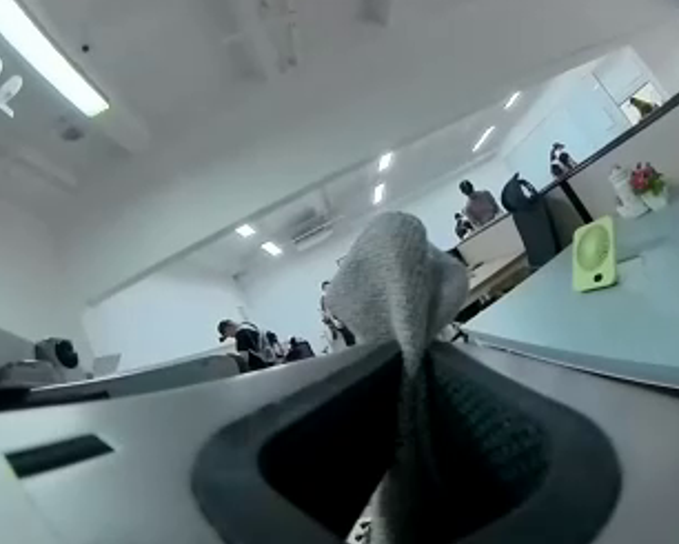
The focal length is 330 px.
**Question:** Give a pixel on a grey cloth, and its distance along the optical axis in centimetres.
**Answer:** (389, 280), 11 centimetres

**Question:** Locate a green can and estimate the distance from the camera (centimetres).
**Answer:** No green can in view, so I can't say.

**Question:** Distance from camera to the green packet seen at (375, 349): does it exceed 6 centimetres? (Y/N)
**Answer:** I don't see any green packet in this image.

